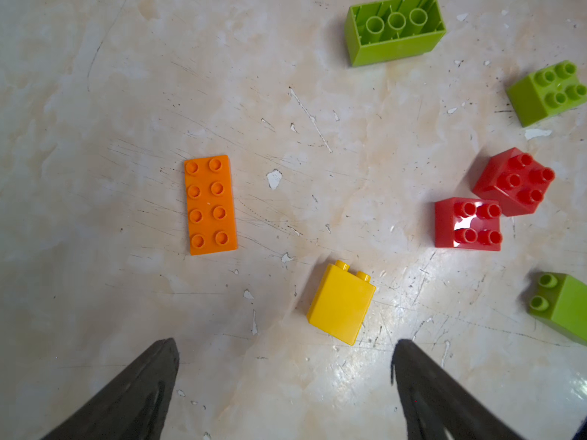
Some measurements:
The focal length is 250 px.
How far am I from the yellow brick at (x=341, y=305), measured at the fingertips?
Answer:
The yellow brick at (x=341, y=305) lies roughly 7.7 cm from the fingertips.
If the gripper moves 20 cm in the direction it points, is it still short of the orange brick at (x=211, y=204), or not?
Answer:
no
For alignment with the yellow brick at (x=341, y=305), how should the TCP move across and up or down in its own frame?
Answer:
The sideways and vertical offset from the gripper's axis to the yellow brick at (x=341, y=305) is 3.9 cm to the right and 3.4 cm down.
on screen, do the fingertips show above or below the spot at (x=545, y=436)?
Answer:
The fingertips appear above the spot at (x=545, y=436) in the camera image.
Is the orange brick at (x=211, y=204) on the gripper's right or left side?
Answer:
Relative to my fingers, the orange brick at (x=211, y=204) is on my left.
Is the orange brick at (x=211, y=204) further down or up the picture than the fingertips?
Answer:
In the picture, the orange brick at (x=211, y=204) appears further up.
